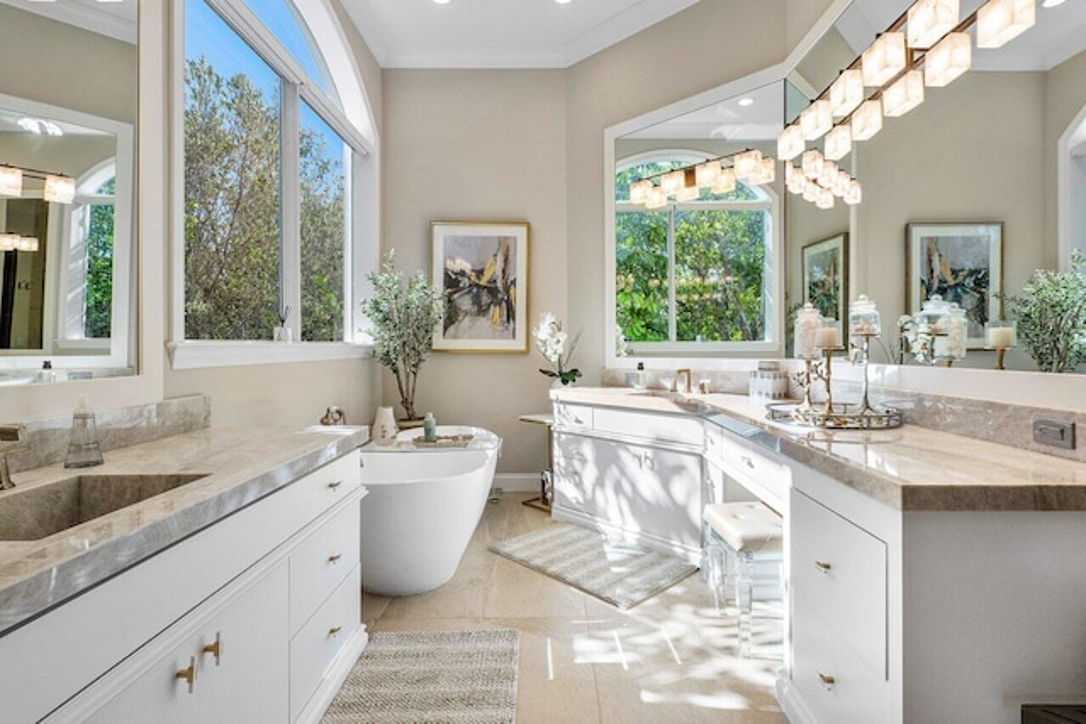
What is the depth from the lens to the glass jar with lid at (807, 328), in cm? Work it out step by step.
Edges: (810, 302), (802, 359)
Actual size across the view ≈ 25.8 cm
Apparent size = √((810 - 802)² + (359 - 302)²) = 58 px
Focal length ≈ 590 px
Distance from the camera = focal length · actual size / apparent size = 590 · 25.8 / 58 = 262.4 cm
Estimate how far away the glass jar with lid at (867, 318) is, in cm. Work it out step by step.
Edges: (863, 294), (863, 337)
Actual size across the view ≈ 17.8 cm
Apparent size = 337 - 294 = 43 px
Distance from the camera = focal length · actual size / apparent size = 590 · 17.8 / 43 = 244.2 cm
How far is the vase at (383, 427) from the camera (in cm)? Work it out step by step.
Edges: (385, 406), (385, 444)
Actual size across the view ≈ 24.1 cm
Apparent size = 444 - 406 = 38 px
Distance from the camera = focal length · actual size / apparent size = 590 · 24.1 / 38 = 374.2 cm
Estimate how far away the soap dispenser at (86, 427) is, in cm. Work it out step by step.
Edges: (83, 396), (82, 468)
Actual size across the view ≈ 17.3 cm
Apparent size = √((83 - 82)² + (468 - 396)²) = 72 px
Distance from the camera = focal length · actual size / apparent size = 590 · 17.3 / 72 = 141.8 cm
